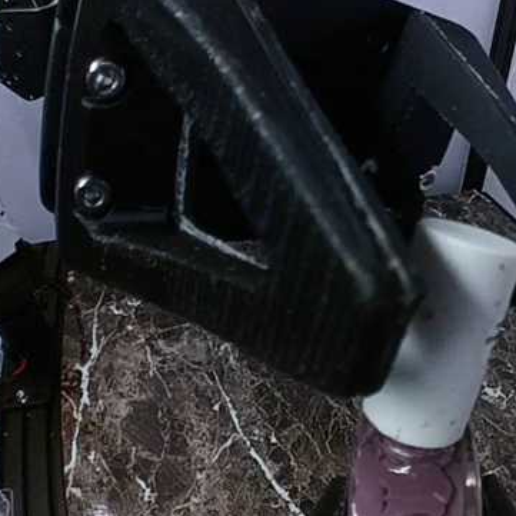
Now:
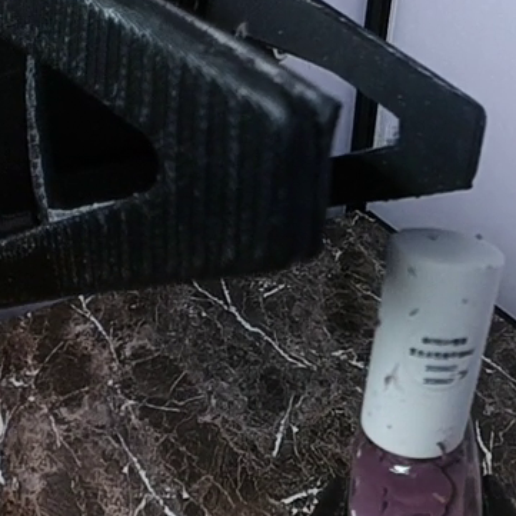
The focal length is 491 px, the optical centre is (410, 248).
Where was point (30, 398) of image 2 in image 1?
[128, 326]
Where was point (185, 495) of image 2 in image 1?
[273, 439]
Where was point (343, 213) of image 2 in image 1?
[460, 190]
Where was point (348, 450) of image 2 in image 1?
hidden
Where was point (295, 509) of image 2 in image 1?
hidden
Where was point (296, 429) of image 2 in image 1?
hidden
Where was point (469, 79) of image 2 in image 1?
out of view
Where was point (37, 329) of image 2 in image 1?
hidden
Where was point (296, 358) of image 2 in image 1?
hidden
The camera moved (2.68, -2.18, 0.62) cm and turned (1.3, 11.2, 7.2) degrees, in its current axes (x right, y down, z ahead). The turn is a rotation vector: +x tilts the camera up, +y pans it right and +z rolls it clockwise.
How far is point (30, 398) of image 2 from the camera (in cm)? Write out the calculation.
Match in image 1: (128, 326)
Lens distortion: too large to triangulate
Depth ≈ 43.5 cm
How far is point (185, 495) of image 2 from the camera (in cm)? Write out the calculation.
Match in image 1: (273, 439)
Lens distortion: too large to triangulate
Depth ≈ 39.9 cm
